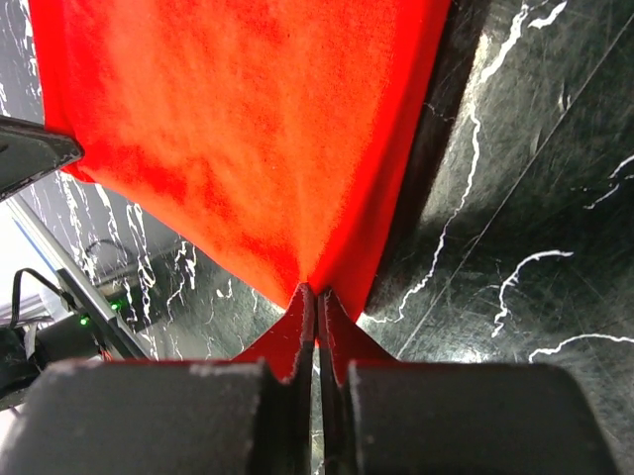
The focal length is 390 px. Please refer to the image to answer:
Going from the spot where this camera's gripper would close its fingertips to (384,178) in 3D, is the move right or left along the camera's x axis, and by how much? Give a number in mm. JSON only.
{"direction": "right", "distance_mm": 23}

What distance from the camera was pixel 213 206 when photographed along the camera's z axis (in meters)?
0.189

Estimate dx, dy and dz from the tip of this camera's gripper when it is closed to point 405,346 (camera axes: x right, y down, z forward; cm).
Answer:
(3.7, 2.4, 1.1)

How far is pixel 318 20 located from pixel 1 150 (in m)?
0.203

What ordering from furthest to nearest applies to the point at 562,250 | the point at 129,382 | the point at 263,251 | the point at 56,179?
1. the point at 56,179
2. the point at 263,251
3. the point at 562,250
4. the point at 129,382

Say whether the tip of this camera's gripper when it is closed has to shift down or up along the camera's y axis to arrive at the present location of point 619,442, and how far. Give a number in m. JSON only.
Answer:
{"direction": "down", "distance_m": 0.042}

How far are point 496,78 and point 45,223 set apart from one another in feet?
1.883

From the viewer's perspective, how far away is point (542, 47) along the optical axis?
0.303 feet

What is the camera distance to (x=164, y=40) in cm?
17.1

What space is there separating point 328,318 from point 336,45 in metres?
0.084

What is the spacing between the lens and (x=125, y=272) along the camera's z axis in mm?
363

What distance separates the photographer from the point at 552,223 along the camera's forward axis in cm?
10.6

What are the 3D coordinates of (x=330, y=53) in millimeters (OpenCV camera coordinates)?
(3, -60, 123)

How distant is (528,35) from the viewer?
9.3cm

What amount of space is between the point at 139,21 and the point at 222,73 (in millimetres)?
60

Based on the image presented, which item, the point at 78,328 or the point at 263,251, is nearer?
the point at 263,251

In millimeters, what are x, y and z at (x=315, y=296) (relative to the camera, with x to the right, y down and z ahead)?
(-2, 18, 131)

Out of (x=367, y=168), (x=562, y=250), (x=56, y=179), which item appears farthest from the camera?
(x=56, y=179)

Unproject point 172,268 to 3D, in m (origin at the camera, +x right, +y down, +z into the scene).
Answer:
(-0.110, 0.020, 0.288)

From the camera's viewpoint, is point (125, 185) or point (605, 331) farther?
point (125, 185)

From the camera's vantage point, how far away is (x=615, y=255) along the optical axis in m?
0.099

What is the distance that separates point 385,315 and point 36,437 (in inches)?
5.54

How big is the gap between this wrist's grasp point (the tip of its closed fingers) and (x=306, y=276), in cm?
1.3

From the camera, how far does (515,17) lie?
0.307ft

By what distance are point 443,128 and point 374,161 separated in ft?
0.075

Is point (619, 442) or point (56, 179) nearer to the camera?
point (619, 442)

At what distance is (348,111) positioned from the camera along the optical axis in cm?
12.6
